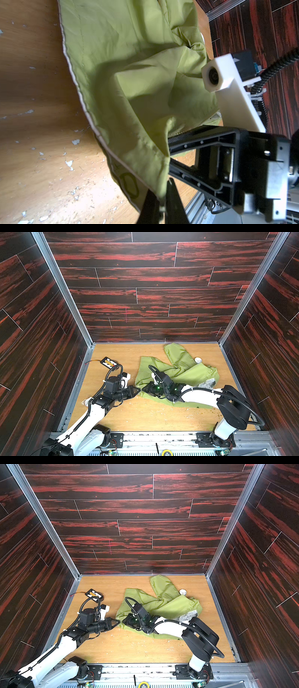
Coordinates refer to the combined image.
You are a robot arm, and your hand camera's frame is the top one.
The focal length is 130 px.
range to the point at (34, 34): 16 centimeters
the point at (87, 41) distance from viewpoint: 19 centimeters
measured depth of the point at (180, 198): 7 centimeters
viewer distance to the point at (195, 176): 11 centimeters
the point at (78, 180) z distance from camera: 17 centimeters
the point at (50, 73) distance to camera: 17 centimeters
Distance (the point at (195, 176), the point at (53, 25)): 24 centimeters
